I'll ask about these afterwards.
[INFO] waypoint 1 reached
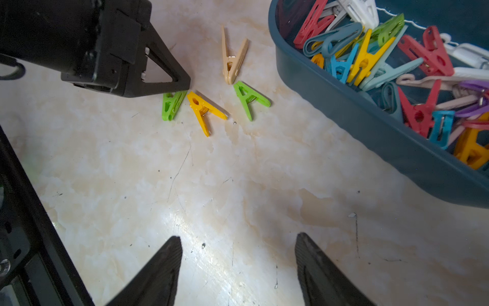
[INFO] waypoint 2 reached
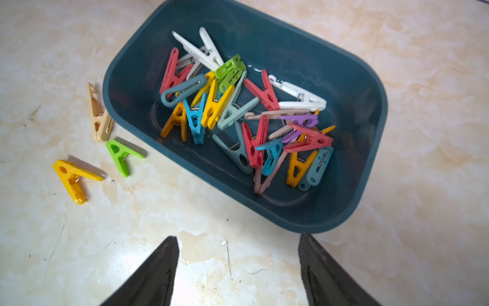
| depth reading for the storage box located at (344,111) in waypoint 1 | 14 centimetres. |
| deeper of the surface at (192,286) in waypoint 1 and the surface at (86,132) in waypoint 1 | The surface at (86,132) in waypoint 1. |
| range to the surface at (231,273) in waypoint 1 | 16 centimetres. |
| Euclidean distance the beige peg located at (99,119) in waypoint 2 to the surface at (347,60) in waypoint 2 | 28 centimetres. |
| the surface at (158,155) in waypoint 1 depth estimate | 21 centimetres. |
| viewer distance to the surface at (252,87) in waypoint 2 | 22 centimetres. |
